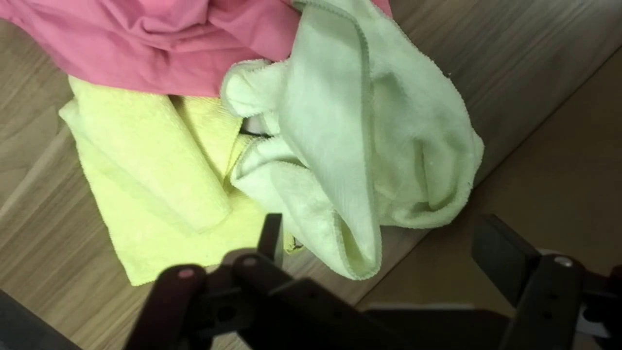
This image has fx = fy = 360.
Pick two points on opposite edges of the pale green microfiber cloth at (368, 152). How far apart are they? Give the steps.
Real size ≈ 17.4 cm
Opposite edges: (271, 64), (445, 223)
Size in the image = √((445 − 271)² + (223 − 64)²) = 236 px
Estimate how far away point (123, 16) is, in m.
0.23
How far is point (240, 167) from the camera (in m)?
0.29
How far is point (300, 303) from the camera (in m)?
0.09
